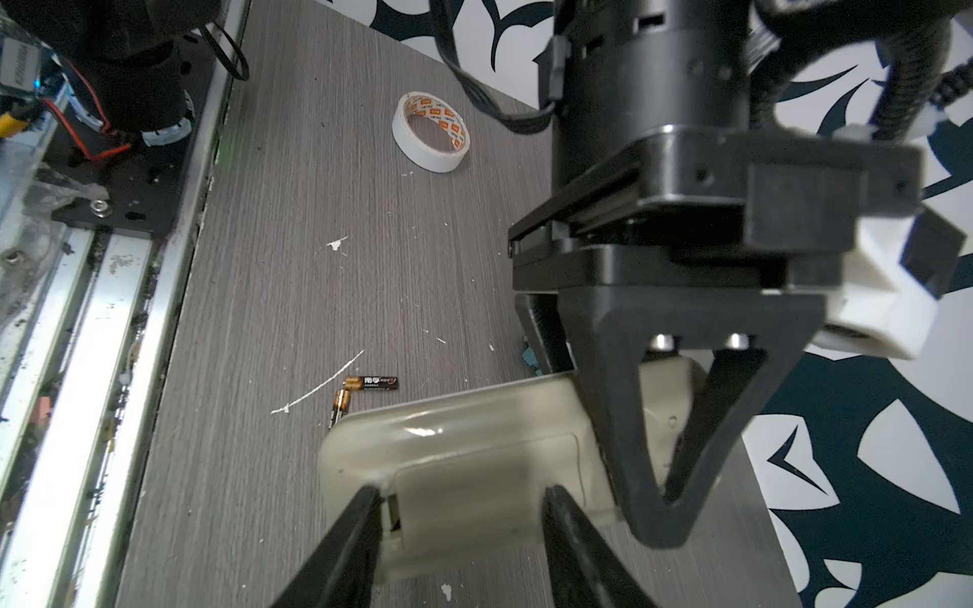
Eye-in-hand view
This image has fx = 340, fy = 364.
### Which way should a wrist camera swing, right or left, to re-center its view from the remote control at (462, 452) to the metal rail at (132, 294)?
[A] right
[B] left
[B]

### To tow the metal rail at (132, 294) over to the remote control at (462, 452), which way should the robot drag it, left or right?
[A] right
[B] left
[A]

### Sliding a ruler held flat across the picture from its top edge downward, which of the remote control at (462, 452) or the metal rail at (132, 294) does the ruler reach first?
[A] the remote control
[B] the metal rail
[B]

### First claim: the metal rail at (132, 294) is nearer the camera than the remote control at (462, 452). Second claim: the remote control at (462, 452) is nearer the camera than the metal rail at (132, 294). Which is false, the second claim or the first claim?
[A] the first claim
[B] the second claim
[A]

